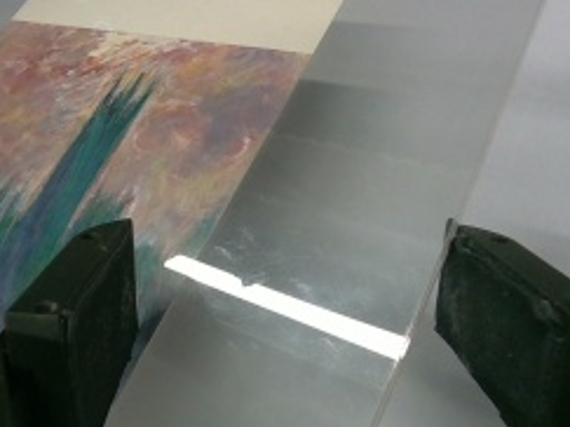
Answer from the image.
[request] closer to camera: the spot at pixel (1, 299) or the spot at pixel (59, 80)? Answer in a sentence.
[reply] The spot at pixel (1, 299) is closer to the camera.
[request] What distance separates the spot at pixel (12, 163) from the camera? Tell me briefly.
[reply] Maybe 144 mm.
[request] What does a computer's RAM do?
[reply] Temporarily holds data in use
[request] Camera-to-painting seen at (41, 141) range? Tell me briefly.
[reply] About 145 mm from the camera.
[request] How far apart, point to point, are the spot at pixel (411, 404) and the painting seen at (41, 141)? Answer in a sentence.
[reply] The distance is about 124 mm.
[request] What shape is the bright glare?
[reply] A long, thin slanted bar
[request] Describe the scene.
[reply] Two dark gripper fingers reach in from the left and right sides over a grey, see-through-looking strip with a bright white reflection across it. Beside the strip, on the left, is a painted picture with a cream border, showing a dark blue-green spire shape against a pinkish, cloudy background. The surface around them is plain grey.
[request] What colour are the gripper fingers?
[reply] Black, or very dark green
